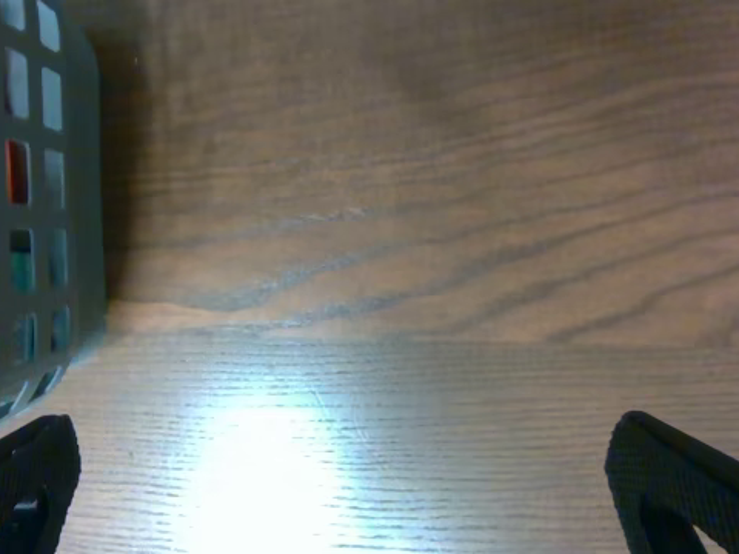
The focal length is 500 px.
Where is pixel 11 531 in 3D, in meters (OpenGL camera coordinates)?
(-0.056, -0.040, -0.075)

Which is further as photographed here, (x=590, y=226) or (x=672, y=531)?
(x=590, y=226)

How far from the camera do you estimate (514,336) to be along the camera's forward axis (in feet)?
0.81

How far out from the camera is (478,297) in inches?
9.73

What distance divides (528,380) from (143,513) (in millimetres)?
226

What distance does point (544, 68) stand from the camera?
237mm

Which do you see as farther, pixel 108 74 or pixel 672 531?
pixel 108 74

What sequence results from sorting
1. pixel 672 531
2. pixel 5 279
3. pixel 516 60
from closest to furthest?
pixel 672 531, pixel 5 279, pixel 516 60

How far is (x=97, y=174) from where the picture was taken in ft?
0.84

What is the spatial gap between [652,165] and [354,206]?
5.47 inches

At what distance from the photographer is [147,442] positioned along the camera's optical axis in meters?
0.28

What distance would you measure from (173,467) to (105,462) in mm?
43

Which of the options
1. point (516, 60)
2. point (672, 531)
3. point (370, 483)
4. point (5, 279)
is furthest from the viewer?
point (370, 483)

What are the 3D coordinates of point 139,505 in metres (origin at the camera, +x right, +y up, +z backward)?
(-0.132, -0.131, -0.279)

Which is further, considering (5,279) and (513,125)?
(513,125)

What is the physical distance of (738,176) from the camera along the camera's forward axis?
22.9 centimetres

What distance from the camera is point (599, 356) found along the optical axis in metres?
0.24

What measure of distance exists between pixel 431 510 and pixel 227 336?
5.50 inches

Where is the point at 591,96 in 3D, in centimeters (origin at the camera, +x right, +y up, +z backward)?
(10.3, 8.4, -23.5)

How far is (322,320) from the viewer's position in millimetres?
258

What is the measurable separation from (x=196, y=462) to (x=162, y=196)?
148mm

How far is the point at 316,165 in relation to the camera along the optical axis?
0.25 metres

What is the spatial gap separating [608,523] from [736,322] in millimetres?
112
